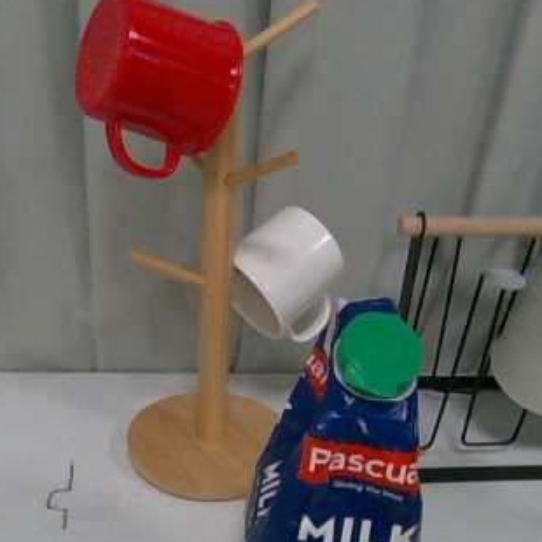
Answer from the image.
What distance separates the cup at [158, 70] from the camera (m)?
Approximately 0.348m.
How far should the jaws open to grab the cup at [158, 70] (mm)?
It's about 86mm across.
